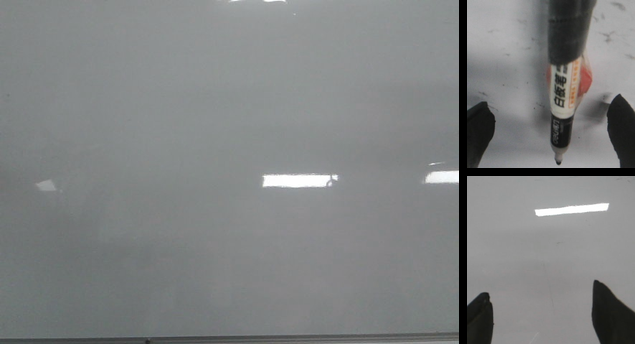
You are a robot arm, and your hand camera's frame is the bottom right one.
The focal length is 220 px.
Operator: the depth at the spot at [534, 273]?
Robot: Approximately 35.7cm
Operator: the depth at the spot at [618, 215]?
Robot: Approximately 34.3cm
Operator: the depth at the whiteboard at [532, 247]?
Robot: Approximately 35.0cm
